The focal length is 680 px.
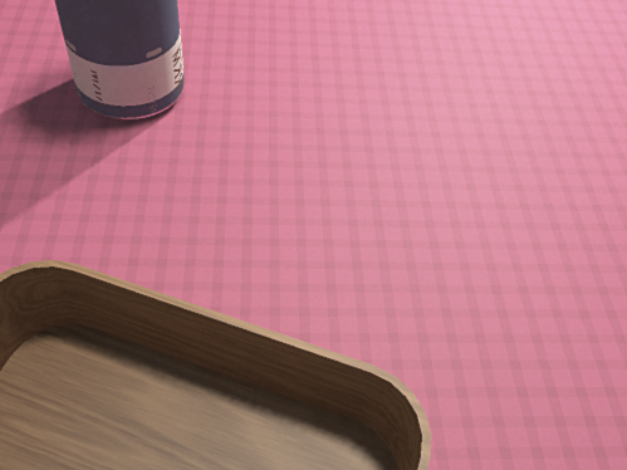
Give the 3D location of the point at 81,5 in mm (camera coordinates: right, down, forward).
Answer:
(-96, -94, 280)

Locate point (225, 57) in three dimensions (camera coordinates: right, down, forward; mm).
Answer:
(-48, -96, 369)

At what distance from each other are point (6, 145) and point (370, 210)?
17.1 cm

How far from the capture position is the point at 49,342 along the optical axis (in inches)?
9.90

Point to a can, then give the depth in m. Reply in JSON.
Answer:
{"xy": [116, 3], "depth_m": 0.279}

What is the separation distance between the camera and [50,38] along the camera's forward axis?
367 mm

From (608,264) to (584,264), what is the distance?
1.1 cm

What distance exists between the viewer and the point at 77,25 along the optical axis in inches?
11.41

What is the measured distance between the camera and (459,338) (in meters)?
0.27

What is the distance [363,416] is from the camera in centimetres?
23.6

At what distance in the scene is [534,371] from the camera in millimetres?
264

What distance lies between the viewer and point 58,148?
0.32 meters

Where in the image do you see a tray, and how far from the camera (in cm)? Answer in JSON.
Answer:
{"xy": [135, 448], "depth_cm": 23.0}

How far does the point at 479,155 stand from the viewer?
337mm
